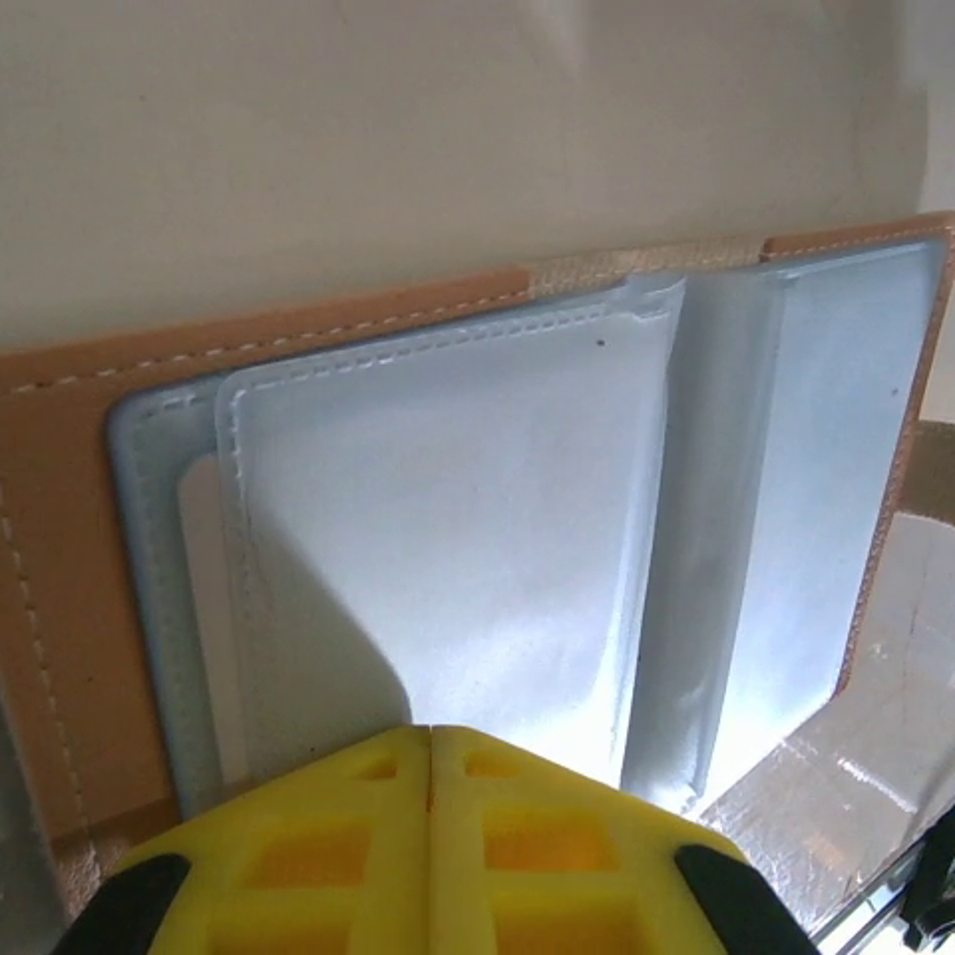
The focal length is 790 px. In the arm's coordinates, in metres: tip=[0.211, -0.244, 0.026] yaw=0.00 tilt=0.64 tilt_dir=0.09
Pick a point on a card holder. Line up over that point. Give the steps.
Card holder: at (478, 538)
Where the gripper would land: (382, 720)
Gap right in the picture ~ 0.006 m
Gap up in the picture ~ 0.030 m
Picture right, in the arm's axes = (cos(yaw), sin(yaw)) = (cos(0.00), sin(0.00)) = (1.000, 0.000)
Picture up, in the arm's axes = (-sin(yaw), cos(yaw)) = (0.000, 1.000)
Move = gap right * picture right + gap up * picture up = 0.006 * (1.000, 0.000) + 0.030 * (0.000, 1.000) = (0.006, 0.030) m
Goal = tip + move = (0.211, -0.244) + (0.006, 0.030) = (0.217, -0.214) m
Length of the move = sqrt(0.006**2 + 0.030**2) = 0.031 m
Lined up to begin with (within 0.02 m)? 0.031 >= 0.02, so no
